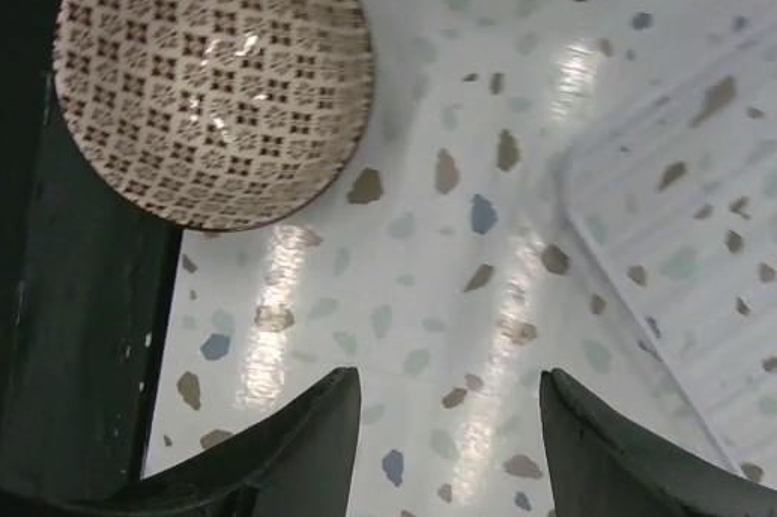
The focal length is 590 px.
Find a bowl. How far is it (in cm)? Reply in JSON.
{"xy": [215, 60], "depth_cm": 25.6}
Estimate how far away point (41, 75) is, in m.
0.263
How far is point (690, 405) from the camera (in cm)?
30.5
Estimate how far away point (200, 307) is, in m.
0.287
